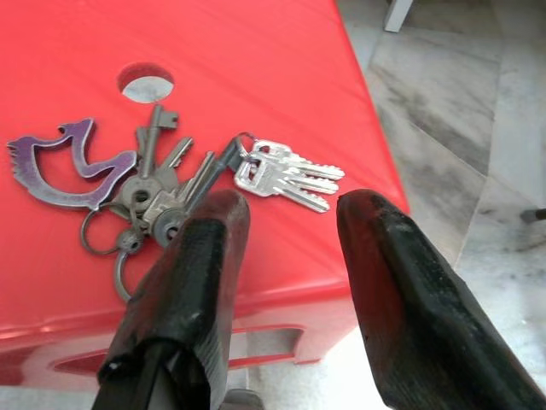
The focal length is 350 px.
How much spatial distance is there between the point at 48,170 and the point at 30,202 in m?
0.018

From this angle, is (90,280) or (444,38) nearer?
(90,280)

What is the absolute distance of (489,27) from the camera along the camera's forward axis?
0.903 metres

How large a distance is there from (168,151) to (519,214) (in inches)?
28.98

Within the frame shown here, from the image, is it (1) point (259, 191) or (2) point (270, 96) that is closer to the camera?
(1) point (259, 191)

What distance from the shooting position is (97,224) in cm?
14.5

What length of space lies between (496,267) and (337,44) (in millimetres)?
589

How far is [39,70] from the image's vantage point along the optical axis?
0.577 ft

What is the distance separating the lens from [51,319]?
128 millimetres

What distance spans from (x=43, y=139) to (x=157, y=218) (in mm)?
72

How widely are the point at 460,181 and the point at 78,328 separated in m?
0.726

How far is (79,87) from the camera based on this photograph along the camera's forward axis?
173 millimetres

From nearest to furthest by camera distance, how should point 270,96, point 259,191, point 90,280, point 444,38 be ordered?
point 90,280 → point 259,191 → point 270,96 → point 444,38

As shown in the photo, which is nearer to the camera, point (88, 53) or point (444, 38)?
point (88, 53)

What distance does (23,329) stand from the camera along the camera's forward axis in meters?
0.127

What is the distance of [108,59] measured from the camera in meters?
0.184

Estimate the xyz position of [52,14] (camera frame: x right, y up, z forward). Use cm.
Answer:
(-12.6, 10.7, 19.7)

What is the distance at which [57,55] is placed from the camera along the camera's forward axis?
182mm

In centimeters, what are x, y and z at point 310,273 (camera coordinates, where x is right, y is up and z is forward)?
(1.6, -3.0, 14.4)

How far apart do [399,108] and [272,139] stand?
2.241 feet

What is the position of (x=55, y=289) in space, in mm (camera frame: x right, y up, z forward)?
(-83, -34, 132)

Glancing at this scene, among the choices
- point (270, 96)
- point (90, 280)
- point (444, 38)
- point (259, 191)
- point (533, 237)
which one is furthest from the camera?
point (444, 38)

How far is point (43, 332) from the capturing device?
0.422 feet
